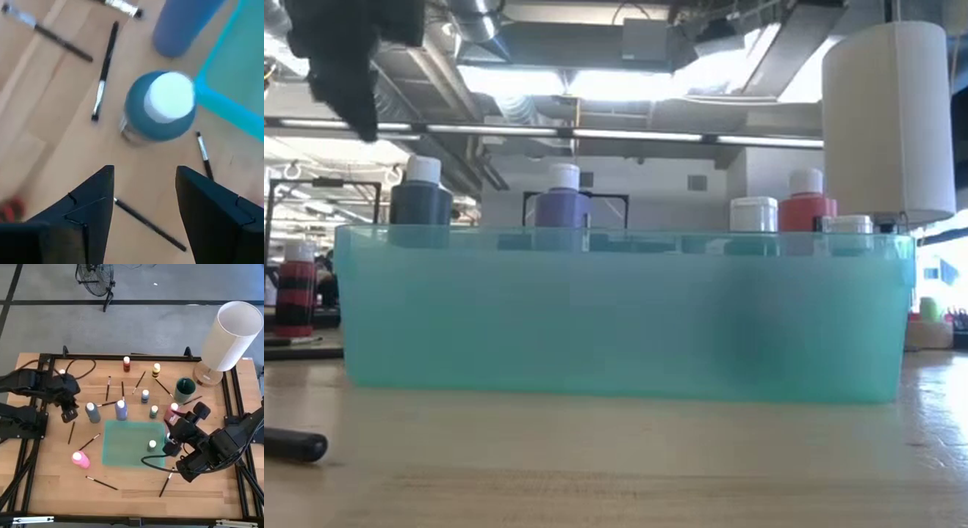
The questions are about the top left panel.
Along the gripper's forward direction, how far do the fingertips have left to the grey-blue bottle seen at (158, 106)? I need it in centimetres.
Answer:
The remaining forward travel before the fingers are even with the grey-blue bottle seen at (158, 106) is 3 centimetres.
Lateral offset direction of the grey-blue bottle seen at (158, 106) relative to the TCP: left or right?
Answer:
The side of the gripper that the grey-blue bottle seen at (158, 106) is on is the right.
